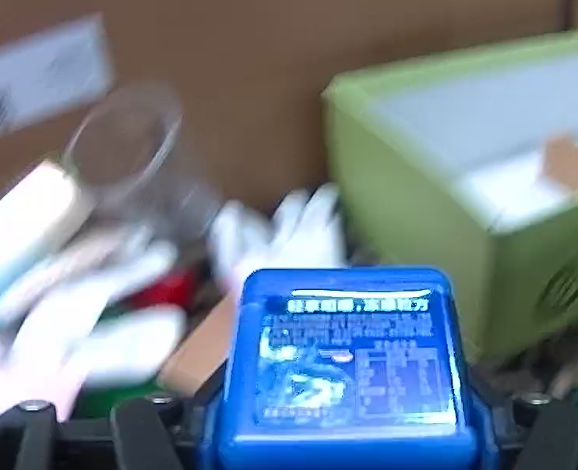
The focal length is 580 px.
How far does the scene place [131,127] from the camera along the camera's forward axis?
31.2 centimetres

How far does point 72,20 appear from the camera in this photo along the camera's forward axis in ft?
0.876

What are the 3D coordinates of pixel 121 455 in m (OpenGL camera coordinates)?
(-0.027, -0.034, -0.083)

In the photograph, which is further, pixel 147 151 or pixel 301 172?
pixel 301 172

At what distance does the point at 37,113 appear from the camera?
284mm

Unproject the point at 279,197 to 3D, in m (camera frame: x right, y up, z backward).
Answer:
(-0.006, 0.024, -0.378)

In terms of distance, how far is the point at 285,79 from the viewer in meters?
0.339

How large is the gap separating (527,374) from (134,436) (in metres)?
0.215

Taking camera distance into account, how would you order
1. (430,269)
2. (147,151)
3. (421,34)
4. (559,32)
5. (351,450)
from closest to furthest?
(351,450), (430,269), (147,151), (421,34), (559,32)

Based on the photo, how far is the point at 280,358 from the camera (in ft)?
0.413

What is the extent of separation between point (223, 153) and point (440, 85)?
14.4 centimetres

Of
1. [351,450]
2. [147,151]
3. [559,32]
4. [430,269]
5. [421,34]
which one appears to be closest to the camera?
[351,450]

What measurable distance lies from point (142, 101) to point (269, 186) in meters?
0.104

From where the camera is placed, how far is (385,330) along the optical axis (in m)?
0.130

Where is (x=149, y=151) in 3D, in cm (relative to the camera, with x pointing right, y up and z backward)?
(-8.1, 4.8, -32.4)

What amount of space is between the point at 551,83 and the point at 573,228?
203 millimetres

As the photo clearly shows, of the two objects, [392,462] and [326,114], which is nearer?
[392,462]

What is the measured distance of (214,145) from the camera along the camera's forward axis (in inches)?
13.40

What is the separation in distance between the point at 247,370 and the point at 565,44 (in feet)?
1.192

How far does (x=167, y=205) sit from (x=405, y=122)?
0.160m

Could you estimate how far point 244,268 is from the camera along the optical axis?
0.284m

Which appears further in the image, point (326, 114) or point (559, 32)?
point (559, 32)

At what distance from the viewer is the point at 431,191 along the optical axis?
0.252 metres
